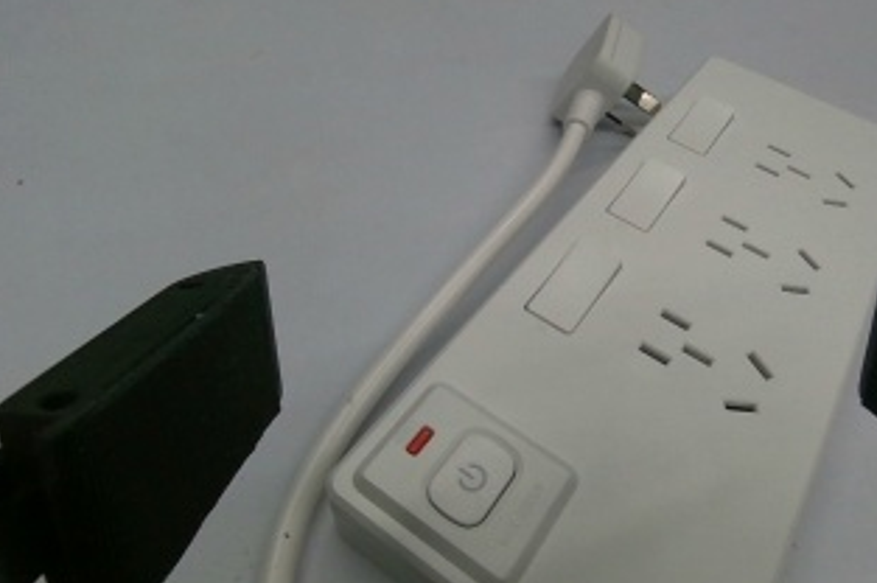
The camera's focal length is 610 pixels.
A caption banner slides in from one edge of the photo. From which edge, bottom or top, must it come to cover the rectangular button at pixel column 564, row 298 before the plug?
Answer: bottom
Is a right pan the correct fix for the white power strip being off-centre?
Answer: yes
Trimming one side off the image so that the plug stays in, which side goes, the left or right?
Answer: left
